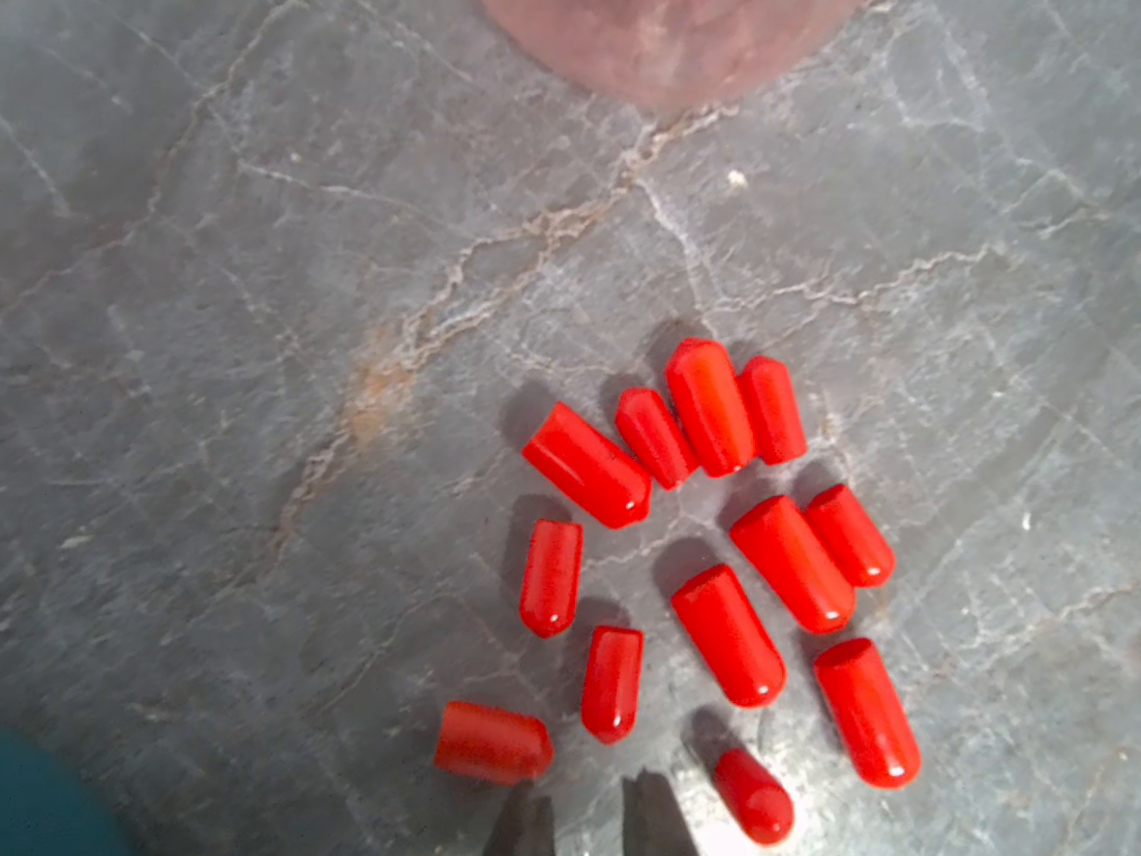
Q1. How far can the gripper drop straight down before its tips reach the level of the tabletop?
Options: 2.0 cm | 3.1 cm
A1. 2.0 cm

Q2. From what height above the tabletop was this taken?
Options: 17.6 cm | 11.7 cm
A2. 11.7 cm

